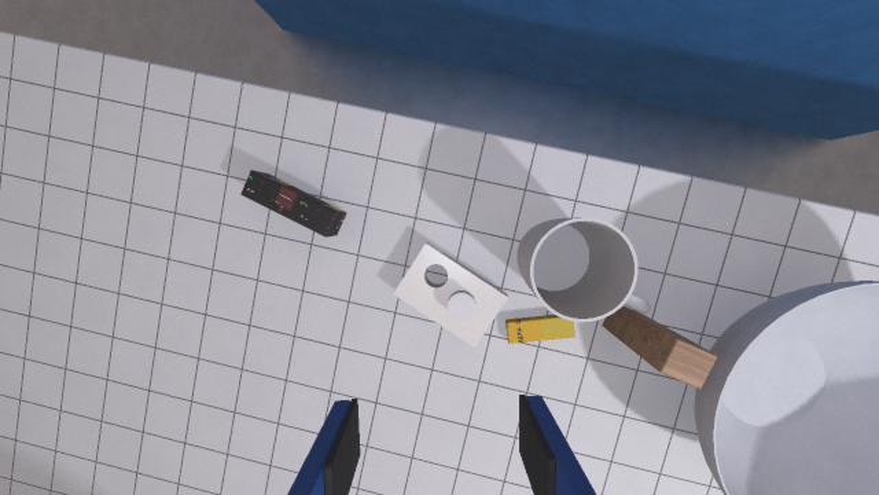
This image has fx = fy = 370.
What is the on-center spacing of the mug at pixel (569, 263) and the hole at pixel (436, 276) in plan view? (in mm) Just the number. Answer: 111
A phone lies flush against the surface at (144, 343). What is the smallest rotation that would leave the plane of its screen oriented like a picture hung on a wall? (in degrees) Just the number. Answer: 90
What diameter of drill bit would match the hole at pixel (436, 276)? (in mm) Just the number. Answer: 22
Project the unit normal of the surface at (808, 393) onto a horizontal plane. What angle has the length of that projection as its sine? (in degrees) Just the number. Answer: 0
